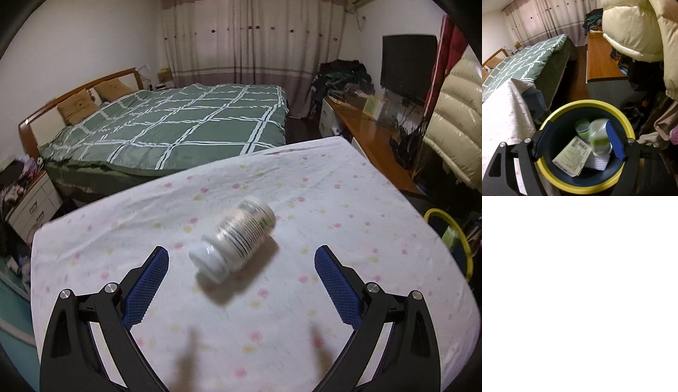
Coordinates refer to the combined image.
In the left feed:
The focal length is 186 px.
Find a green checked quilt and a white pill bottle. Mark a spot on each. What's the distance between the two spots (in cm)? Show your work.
Green checked quilt: at (180, 126), depth ≈ 93.1 cm
White pill bottle: at (236, 241), depth ≈ 15.1 cm
Difference in the image plane ≈ 53.8 cm
Depth difference = 93.1 − 15.1 = 78.0 cm
Distance = √(difference in the image plane² + depth difference²) = √(53.8² + 78.0²) = 94.8 cm
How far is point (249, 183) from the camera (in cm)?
25.2
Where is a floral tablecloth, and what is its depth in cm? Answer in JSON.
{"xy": [345, 211], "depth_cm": 22.4}
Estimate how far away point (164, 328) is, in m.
0.126
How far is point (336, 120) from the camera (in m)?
1.288
